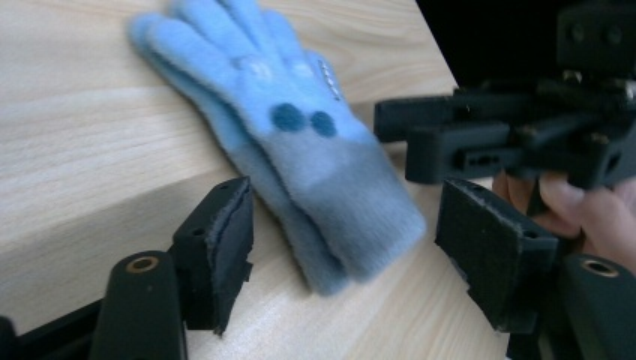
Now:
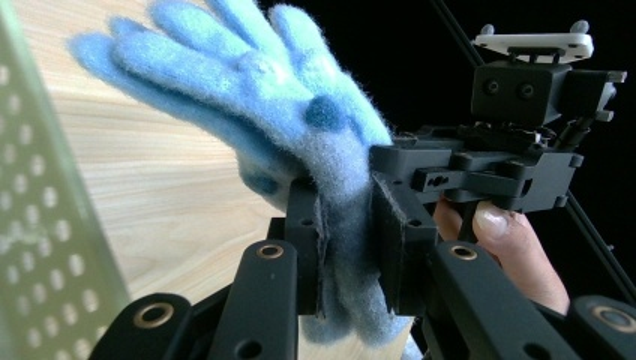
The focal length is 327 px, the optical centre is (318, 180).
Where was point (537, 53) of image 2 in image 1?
moved
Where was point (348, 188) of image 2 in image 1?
moved
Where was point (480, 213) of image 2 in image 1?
moved
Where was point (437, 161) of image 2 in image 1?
moved
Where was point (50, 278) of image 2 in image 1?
out of view
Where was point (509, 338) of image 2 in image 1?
on the gripper
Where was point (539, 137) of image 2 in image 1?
moved
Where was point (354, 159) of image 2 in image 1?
moved
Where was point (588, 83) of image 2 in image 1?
moved
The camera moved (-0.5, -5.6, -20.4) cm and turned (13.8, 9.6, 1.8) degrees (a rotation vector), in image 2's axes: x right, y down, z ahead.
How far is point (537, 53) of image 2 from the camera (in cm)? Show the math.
In image 1: it moved, so can't triangulate
Depth by eye ≈ 18.8 cm
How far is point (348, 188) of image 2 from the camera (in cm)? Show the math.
In image 1: it moved, so can't triangulate
Depth by eye ≈ 8.4 cm
